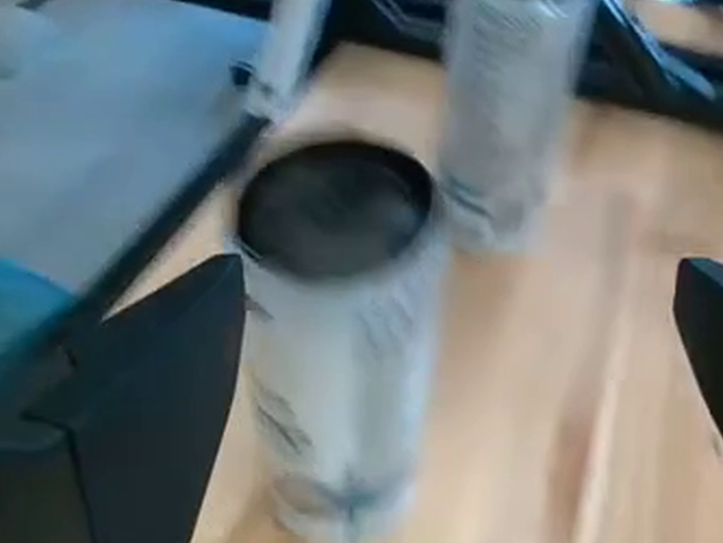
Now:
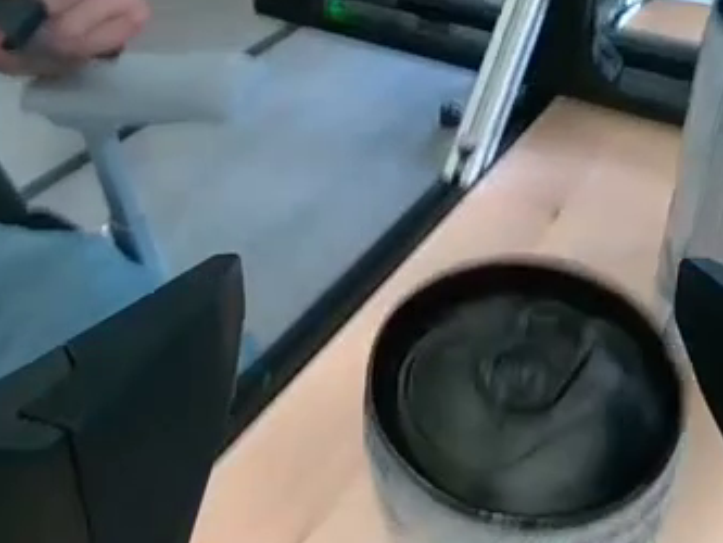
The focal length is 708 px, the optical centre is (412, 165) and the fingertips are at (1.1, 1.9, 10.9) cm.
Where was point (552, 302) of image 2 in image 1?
[355, 161]
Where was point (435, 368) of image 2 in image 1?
[281, 211]
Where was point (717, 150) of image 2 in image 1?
[472, 75]
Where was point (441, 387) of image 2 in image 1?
[287, 220]
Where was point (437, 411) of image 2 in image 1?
[286, 232]
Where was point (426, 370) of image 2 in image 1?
[277, 212]
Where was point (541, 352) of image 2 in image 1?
[349, 191]
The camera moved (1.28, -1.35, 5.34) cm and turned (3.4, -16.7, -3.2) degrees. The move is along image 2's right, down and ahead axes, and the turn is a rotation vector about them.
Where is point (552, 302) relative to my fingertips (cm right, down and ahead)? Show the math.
Same point in image 1: (355, 161)
Lens distortion: small
Without the rotation = (355, 161) rotated by (-3.4, 16.7, 3.2) degrees = (563, 206)
Shift in y = 206 - 302 = -96 px
Pixels from centre = 206 - 165 = 41 px
Depth = (focal length * move down - pixels from centre * move ahead) / shift = (708 * (-1.35) - 41 * 5.34) / (-96) = (-955.8 - 218.94) / (-96) = -1174.74 / (-96) = 12.2 cm
Right of the camera = (x - centre x) * depth / focal length = (552 - 412) * 12.2 / 708 = 2.4 cm
Down from the camera = (y - centre y) * depth / focal length = (302 - 165) * 12.2 / 708 = 2.4 cm
Offset = (right, down, depth) - fingertips = (2.4, 2.4, 12.2) - (1.1, 1.9, 10.9) = (1.3, 0.5, 1.3) cm
Would closing now pinch that exact spot? maybe
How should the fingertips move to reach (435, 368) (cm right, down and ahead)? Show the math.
Same point in image 1: (281, 211)
Lens distortion: small
Without the rotation = (281, 211) rotated by (-3.4, 16.7, 3.2) degrees = (485, 251)
Shift in y = 251 - 368 = -117 px
Pixels from centre = 251 - 165 = 86 px
Depth = (focal length * move down - pixels from centre * move ahead) / shift = (708 * (-1.35) - 86 * 5.34) / (-117) = (-955.8 - 459.24) / (-117) = -1415.04 / (-117) = 12.1 cm
Right of the camera = (x - centre x) * depth / focal length = (435 - 412) * 12.1 / 708 = 0.4 cm
Down from the camera = (y - centre y) * depth / focal length = (368 - 165) * 12.1 / 708 = 3.5 cm
Offset = (right, down, depth) - fingertips = (0.4, 3.5, 12.1) - (1.1, 1.9, 10.9) = (-0.7, 1.6, 1.2) cm
Would closing now pinch that exact spot? no
